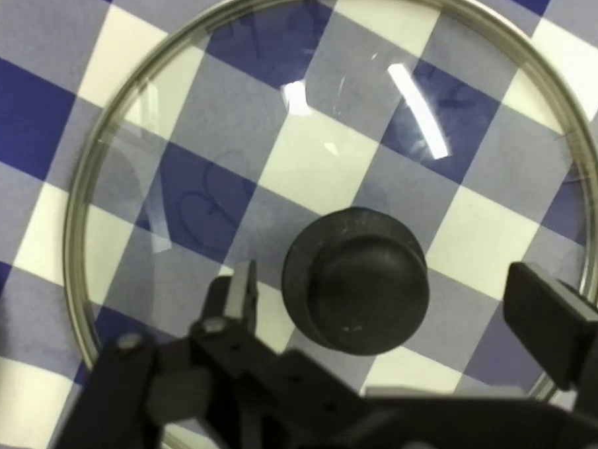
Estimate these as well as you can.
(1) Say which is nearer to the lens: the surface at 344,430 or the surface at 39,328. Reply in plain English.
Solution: I'd say the surface at 344,430.
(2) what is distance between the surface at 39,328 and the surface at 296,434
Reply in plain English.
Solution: Approximately 19.1 centimetres.
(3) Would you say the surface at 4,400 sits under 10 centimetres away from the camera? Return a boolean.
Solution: False
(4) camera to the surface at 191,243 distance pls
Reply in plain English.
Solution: It's 22.8 centimetres away.
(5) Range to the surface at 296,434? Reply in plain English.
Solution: About 8.3 centimetres.
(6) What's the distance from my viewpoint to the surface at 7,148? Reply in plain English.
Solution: 21.5 centimetres from the camera.
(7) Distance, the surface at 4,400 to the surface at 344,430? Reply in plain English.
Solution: I'd say 22.1 centimetres.
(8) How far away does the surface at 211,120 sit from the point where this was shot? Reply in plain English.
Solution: Estimated at 22.0 centimetres.
